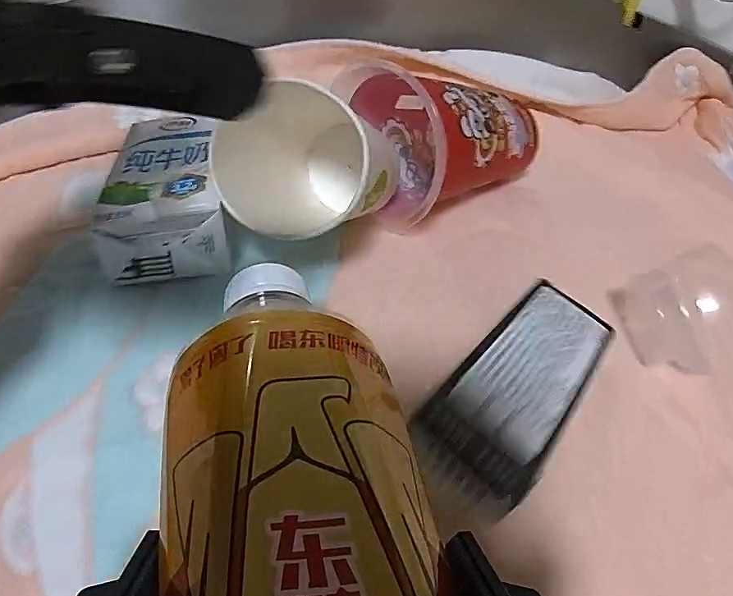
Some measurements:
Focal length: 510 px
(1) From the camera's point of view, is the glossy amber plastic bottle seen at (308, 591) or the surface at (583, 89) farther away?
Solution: The surface at (583, 89).
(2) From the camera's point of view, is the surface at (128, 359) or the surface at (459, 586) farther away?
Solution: The surface at (128, 359).
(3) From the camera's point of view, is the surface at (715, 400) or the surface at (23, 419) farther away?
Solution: The surface at (715, 400).
